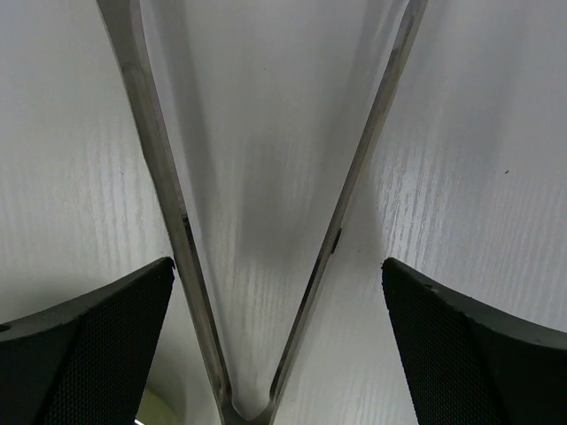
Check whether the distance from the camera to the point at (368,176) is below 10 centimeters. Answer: no
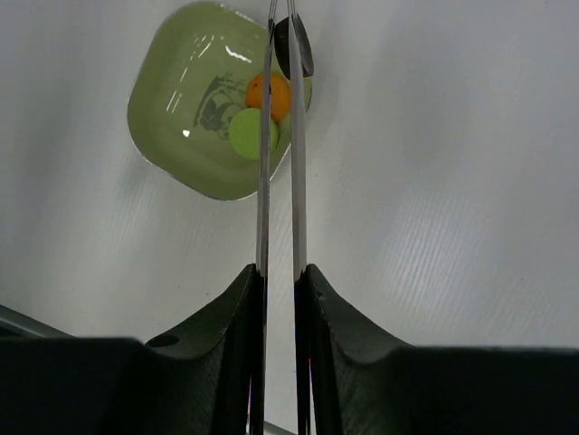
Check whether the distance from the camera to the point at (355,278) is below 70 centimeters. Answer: yes
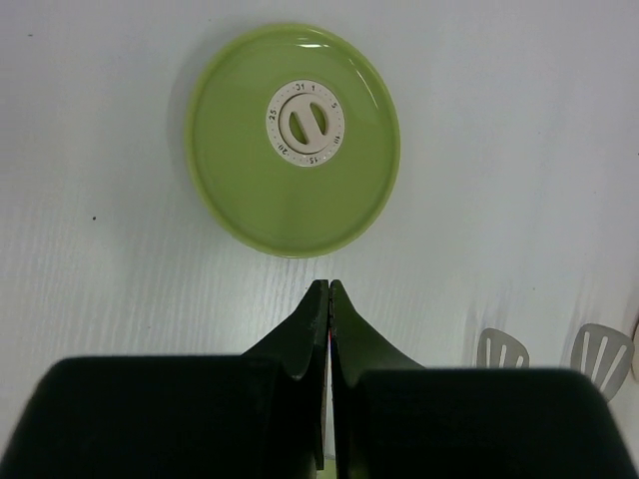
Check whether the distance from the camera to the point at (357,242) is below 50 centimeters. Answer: yes
